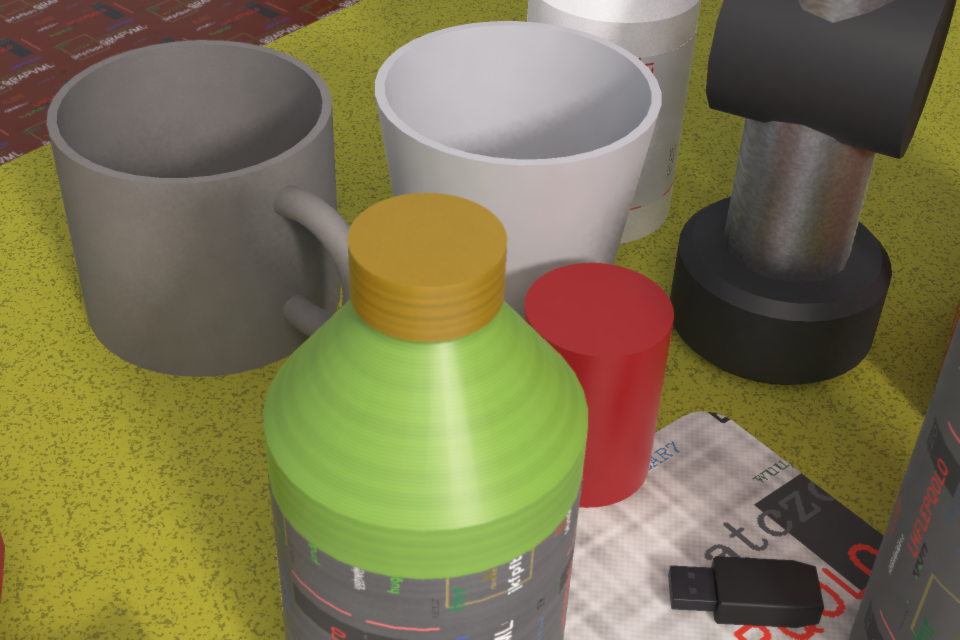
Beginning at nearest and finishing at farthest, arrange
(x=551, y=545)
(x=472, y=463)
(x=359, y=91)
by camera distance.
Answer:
1. (x=472, y=463)
2. (x=551, y=545)
3. (x=359, y=91)

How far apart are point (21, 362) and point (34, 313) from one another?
0.084 feet

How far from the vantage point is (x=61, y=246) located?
1.575 ft

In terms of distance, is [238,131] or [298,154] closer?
[298,154]

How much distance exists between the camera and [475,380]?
0.806 feet

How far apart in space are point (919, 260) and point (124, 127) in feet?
0.970

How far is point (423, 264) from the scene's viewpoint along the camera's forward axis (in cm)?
23.7

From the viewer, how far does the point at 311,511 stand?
25.3cm

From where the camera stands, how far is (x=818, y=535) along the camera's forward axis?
37.9 cm

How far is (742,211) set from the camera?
1.369 feet

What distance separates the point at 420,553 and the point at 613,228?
6.79 inches

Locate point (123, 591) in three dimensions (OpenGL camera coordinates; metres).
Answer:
(-0.099, -0.075, -0.359)

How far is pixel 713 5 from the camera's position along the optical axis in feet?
2.136

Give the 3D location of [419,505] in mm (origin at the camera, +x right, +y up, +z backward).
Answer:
(-11, -35, -245)

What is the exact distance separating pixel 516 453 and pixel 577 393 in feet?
0.090

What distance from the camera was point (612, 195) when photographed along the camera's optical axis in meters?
0.382

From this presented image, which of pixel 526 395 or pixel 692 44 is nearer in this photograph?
pixel 526 395
